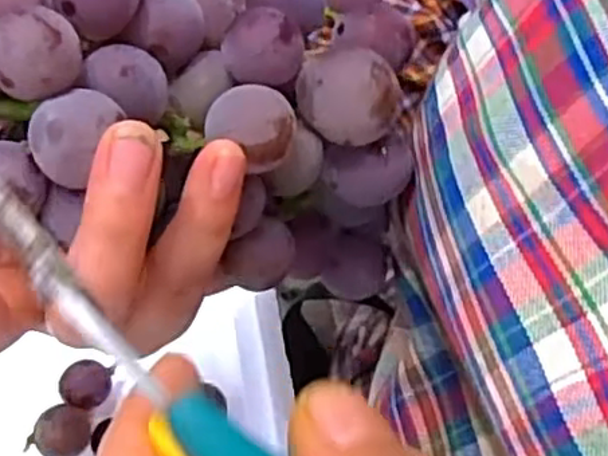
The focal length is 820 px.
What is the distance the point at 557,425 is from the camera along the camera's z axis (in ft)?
0.65

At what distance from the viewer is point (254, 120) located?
212mm

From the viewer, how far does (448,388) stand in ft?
0.88

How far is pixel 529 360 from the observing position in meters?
0.21

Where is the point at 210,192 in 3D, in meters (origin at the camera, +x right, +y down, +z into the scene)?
(-0.024, -0.009, 0.206)

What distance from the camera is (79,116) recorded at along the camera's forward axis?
188 millimetres

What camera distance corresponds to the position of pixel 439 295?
240 mm

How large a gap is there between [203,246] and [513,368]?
0.08 metres

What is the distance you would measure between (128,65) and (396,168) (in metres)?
0.09

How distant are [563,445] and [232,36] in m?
0.12

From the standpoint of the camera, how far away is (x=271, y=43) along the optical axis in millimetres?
213

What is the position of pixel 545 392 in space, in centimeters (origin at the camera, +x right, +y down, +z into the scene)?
(5.3, 3.6, 20.1)

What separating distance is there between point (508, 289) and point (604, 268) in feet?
0.08

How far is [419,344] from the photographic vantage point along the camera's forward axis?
10.77 inches

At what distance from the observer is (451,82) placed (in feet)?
0.79

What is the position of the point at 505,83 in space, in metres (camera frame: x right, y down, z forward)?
(0.051, -0.038, 0.219)

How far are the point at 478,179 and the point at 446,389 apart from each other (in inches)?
3.04
